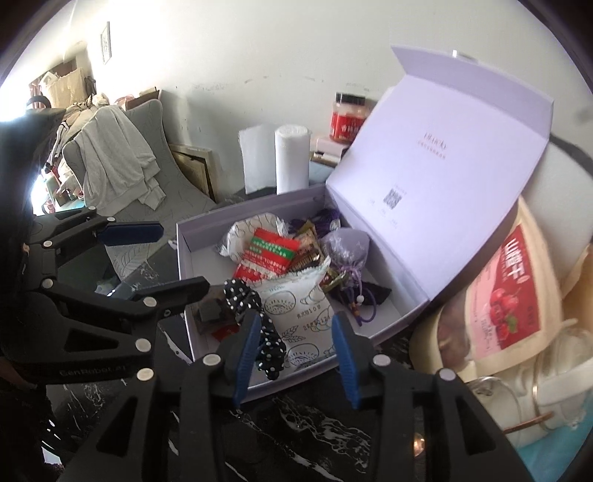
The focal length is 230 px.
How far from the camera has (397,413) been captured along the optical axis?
4.8 cm

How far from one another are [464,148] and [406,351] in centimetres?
23.4

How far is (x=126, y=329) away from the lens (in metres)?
0.084

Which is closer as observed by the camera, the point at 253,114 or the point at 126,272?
the point at 253,114

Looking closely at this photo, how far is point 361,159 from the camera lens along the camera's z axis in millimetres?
283

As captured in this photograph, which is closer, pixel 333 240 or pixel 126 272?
pixel 333 240

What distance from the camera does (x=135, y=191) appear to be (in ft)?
2.264

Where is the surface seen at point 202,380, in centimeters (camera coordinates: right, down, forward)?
(-3.1, 4.1, 6.3)

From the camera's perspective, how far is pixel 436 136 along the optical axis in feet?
0.649

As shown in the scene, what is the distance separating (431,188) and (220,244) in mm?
278

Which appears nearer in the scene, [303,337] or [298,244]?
[303,337]

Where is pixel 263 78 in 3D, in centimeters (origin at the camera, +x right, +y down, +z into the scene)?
(-8.5, -47.8, 47.1)

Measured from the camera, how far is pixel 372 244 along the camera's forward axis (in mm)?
265

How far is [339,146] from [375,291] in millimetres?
323

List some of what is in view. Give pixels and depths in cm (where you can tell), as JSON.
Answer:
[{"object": "black polka-dot scrunchie", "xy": [270, 343], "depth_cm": 15.7}, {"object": "red-labelled snack bag", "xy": [511, 297]}, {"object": "purple sachet", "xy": [344, 248], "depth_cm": 25.2}, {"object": "paper towel roll", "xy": [291, 159], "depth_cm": 31.4}, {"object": "open lavender gift box", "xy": [183, 260]}]

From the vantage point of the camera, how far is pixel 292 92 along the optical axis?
46.1 cm

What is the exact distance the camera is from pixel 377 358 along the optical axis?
0.245 ft
